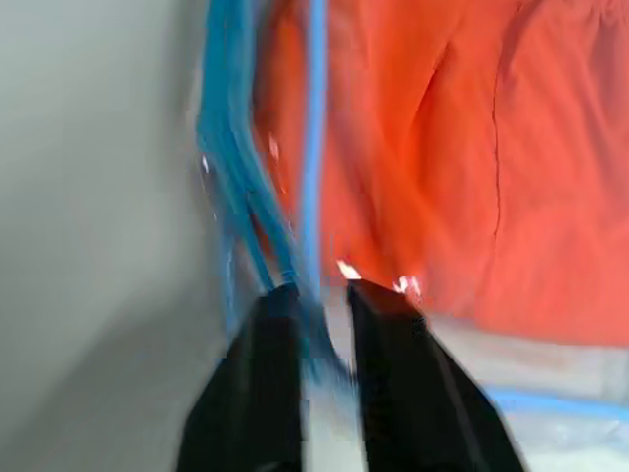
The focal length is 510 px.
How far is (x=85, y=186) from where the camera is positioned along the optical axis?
10.1cm

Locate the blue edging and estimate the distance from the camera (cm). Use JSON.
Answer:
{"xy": [312, 139], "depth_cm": 10.5}

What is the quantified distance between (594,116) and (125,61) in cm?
13.3

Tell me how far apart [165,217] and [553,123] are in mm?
111

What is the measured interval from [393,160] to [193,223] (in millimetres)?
48

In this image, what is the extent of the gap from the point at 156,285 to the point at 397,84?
72 mm

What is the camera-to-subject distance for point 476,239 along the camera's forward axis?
127 millimetres

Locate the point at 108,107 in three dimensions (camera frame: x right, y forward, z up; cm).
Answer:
(-4.3, 10.7, 2.7)

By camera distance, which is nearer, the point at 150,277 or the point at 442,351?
the point at 442,351

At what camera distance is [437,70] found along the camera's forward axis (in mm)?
133

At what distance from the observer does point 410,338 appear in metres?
0.076

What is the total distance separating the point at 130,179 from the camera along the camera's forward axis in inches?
4.12

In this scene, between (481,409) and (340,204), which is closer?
(481,409)

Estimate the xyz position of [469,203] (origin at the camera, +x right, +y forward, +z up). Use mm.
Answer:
(38, 127, 8)

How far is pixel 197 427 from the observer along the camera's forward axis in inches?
2.56

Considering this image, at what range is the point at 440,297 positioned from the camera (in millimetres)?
125

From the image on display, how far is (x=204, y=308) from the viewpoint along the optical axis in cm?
10.4
